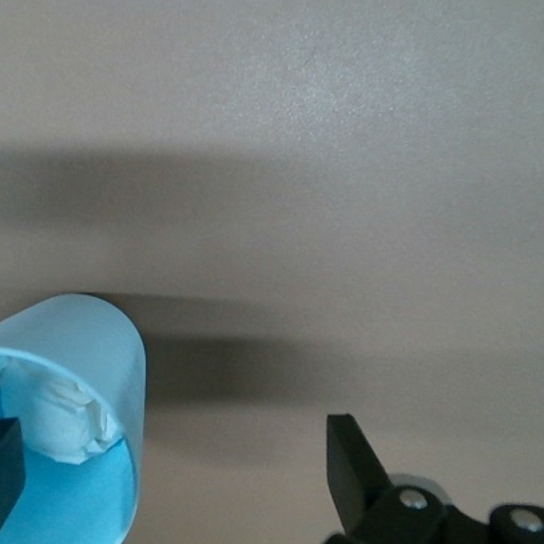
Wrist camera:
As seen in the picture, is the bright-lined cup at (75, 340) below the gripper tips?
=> no
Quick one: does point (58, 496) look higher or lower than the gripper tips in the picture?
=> lower
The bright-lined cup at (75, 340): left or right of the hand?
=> left
